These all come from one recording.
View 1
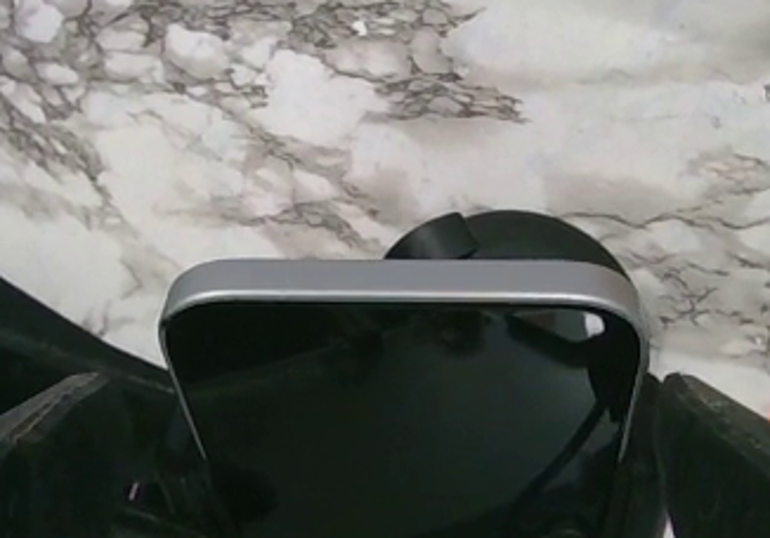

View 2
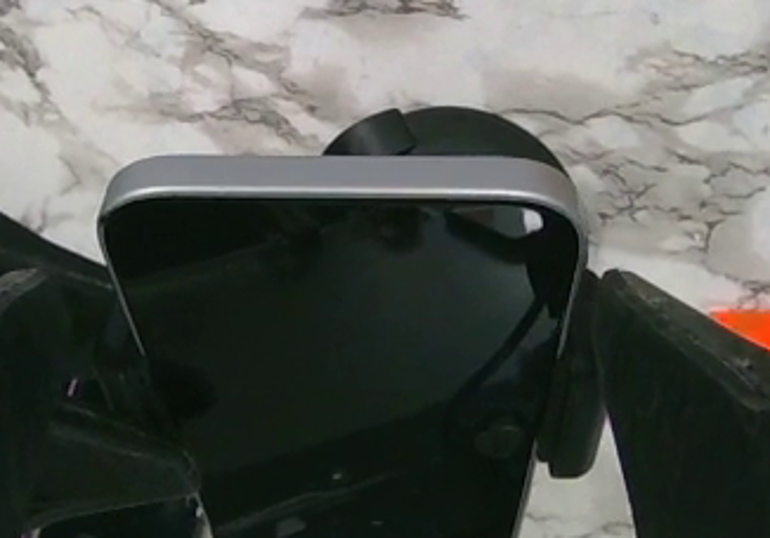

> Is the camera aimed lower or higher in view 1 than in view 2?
higher
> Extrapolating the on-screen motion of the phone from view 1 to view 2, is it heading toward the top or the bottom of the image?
the top
